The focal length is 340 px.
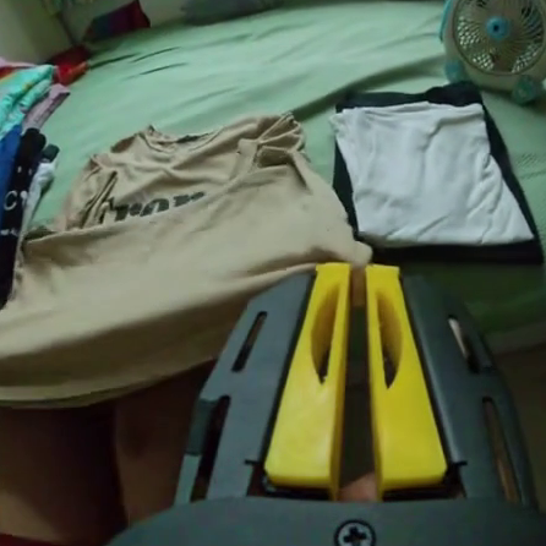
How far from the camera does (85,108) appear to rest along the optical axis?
102.6 cm

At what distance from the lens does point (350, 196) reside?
0.477 metres

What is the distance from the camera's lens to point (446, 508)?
43 mm

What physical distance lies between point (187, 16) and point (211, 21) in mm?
153

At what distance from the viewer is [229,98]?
0.785 metres

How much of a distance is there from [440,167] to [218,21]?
1.429 m

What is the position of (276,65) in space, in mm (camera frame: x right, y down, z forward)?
(-18, -576, 878)

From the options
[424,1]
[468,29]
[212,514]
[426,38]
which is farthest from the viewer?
[424,1]

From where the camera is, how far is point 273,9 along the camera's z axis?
1362 millimetres

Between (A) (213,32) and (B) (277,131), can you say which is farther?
(A) (213,32)

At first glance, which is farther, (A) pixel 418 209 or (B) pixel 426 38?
(B) pixel 426 38

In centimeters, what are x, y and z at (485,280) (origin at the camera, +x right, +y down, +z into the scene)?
(28.6, 1.0, 40.7)

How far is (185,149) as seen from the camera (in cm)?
68.5

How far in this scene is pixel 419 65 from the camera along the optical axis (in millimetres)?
709

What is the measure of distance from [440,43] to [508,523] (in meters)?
1.182

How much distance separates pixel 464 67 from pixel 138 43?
1459 mm

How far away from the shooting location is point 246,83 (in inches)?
32.22

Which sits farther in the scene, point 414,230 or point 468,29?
point 468,29

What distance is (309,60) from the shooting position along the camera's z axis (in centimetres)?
86.3

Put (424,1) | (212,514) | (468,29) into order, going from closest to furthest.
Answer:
(212,514) < (468,29) < (424,1)

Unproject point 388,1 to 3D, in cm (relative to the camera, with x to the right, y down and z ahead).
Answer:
(44.6, -124.7, 123.3)

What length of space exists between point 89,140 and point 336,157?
2.211 ft

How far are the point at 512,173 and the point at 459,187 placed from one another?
0.367 ft
